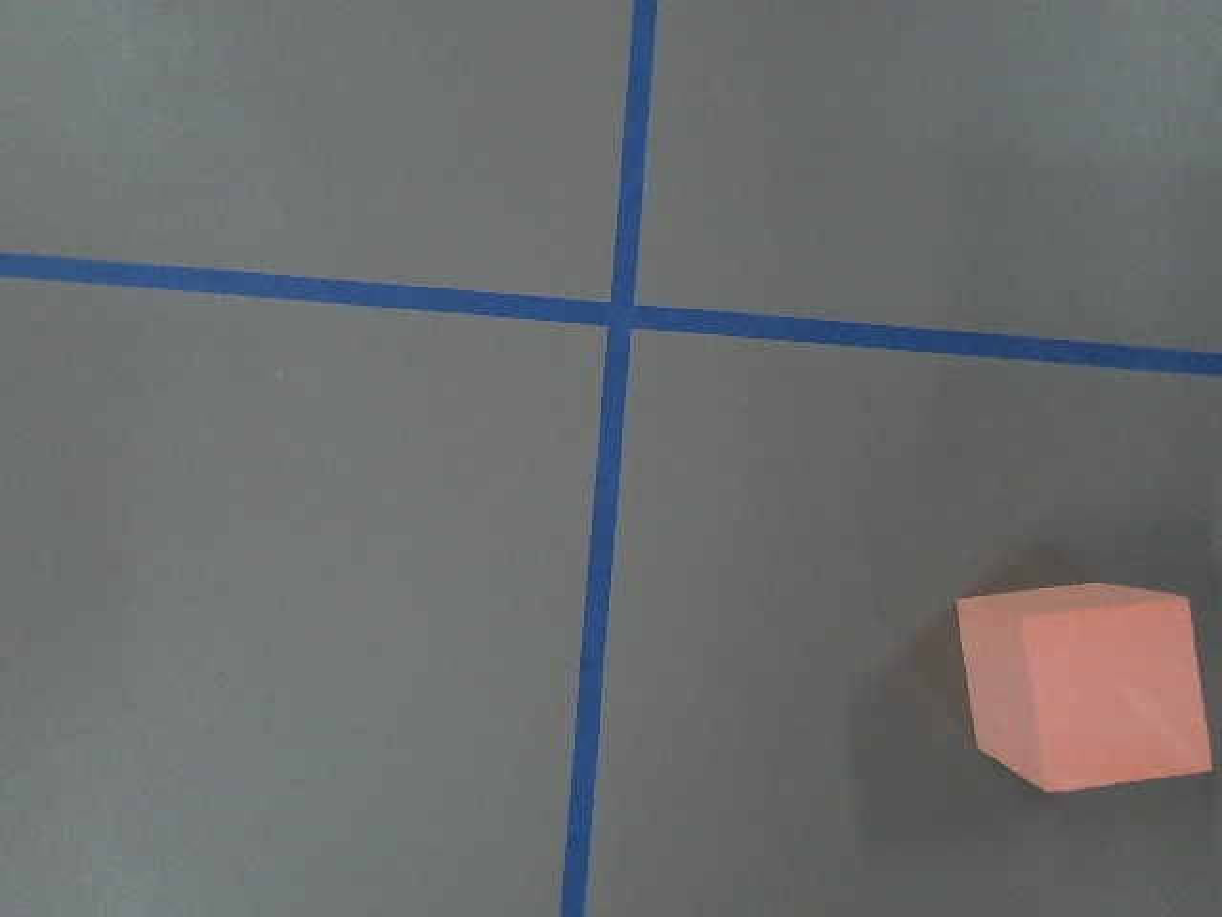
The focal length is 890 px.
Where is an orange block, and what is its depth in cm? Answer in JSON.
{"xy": [1085, 686], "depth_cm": 30.8}
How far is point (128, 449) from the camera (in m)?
0.366
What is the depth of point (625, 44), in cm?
37.3
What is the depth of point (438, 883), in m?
0.364
